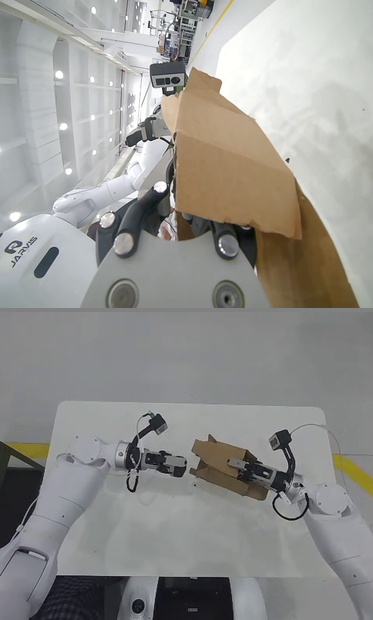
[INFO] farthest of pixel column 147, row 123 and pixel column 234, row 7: pixel column 234, row 7
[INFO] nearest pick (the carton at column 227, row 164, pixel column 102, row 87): the carton at column 227, row 164
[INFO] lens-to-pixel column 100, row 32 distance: 12.8 feet
